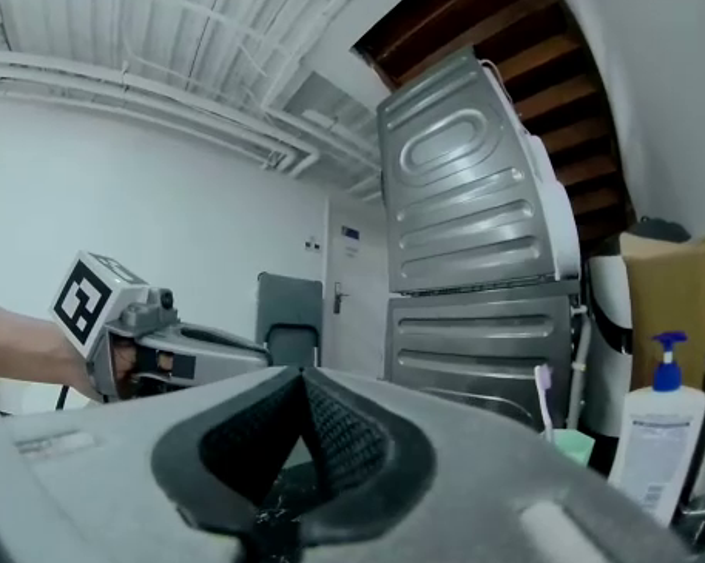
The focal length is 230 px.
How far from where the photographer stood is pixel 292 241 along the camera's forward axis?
2248mm

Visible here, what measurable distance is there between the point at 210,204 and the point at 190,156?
0.505 m

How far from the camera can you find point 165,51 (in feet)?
2.939

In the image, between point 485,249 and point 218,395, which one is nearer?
point 218,395

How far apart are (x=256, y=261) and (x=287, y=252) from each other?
0.353 m

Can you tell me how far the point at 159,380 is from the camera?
0.444 ft

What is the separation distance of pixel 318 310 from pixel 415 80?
1.878m

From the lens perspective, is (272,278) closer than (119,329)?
No

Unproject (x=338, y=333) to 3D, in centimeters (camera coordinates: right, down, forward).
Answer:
(-14.3, 57.5, 255.5)

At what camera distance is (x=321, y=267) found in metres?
2.496

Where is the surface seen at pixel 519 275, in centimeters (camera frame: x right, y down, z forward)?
(40.4, -0.5, 52.7)

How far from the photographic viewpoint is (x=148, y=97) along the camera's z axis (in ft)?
3.329

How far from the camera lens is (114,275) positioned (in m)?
0.127

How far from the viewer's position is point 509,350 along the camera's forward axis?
525 millimetres

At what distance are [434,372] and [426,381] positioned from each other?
3.8cm

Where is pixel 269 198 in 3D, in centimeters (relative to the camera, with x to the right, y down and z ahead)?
(-81.5, -82.6, 210.2)

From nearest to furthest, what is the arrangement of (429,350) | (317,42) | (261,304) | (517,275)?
(517,275) → (429,350) → (317,42) → (261,304)

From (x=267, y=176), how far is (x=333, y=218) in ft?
3.115

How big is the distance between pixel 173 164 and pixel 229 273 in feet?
3.565

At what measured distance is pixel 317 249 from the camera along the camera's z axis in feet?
8.133

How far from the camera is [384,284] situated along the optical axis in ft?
10.896

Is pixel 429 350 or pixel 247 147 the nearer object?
pixel 429 350

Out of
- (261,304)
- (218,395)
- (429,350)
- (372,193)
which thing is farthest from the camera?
(372,193)
